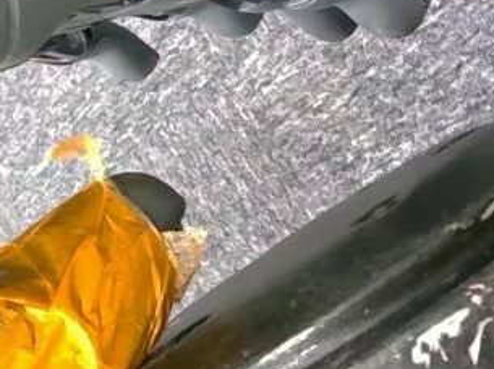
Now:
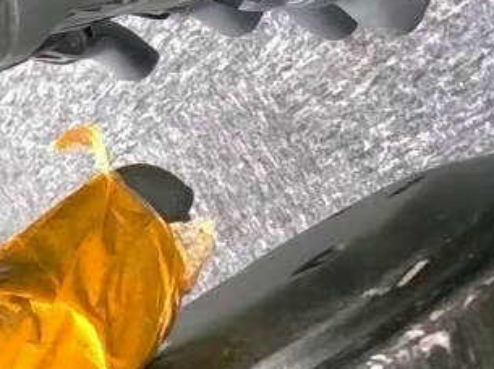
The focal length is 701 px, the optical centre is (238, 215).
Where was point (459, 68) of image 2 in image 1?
[438, 77]
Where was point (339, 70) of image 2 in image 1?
[318, 83]
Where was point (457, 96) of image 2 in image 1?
[438, 104]
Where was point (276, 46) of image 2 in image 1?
[254, 61]
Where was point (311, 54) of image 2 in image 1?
[290, 68]
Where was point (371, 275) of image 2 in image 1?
[449, 212]
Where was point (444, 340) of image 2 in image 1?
out of view
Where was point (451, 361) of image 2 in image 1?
out of view
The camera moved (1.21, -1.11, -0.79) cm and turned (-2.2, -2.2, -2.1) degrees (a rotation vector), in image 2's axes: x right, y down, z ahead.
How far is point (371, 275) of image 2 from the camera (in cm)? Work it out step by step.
In image 1: (449, 212)
Lens distortion: small
Without the rotation = (449, 212) rotated by (2.2, 2.2, 2.1) degrees = (479, 193)
Shift in x = 479 − 371 = 108 px
Pixels from centre = 479 − 238 = 241 px
Depth = (focal length × move right − pixels from centre × move ahead) / shift = (701 × 1.21 − 241 × (-0.79)) / 108 = (848.21 − (-190.39)) / 108 = 1038.6 / 108 = 9.6 cm
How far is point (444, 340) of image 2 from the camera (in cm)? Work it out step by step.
In image 1: out of view, so can't triangulate
Depth by eye ≈ 8.5 cm
